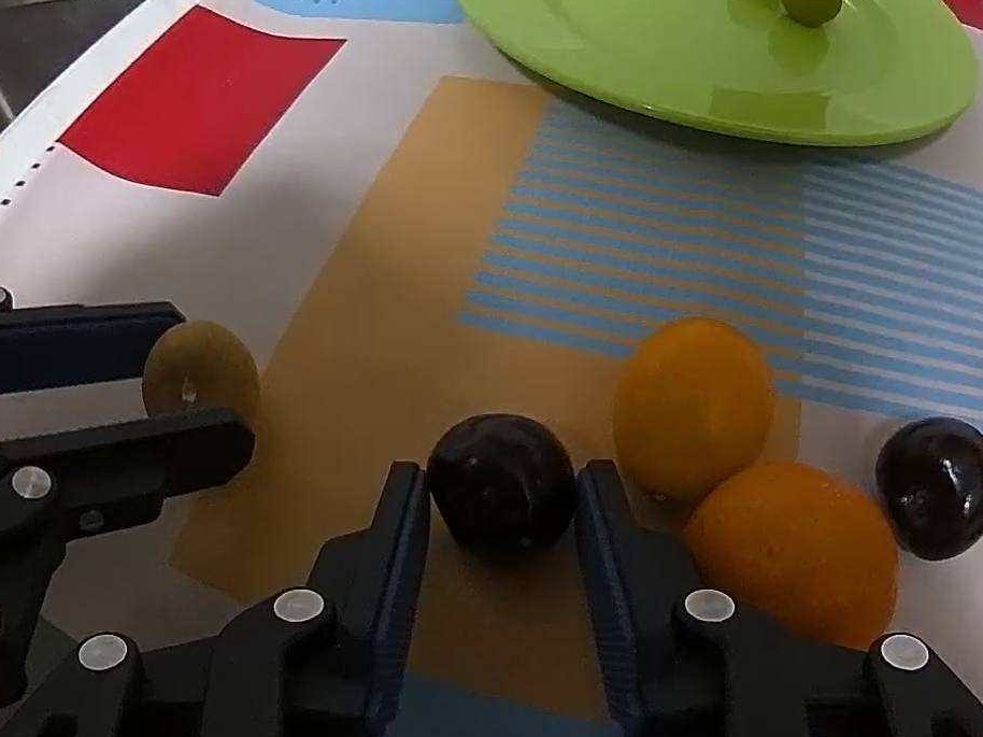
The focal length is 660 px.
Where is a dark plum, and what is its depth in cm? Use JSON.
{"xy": [500, 483], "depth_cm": 11.1}
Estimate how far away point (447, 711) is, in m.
0.108
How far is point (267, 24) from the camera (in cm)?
26.1
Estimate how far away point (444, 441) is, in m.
0.119
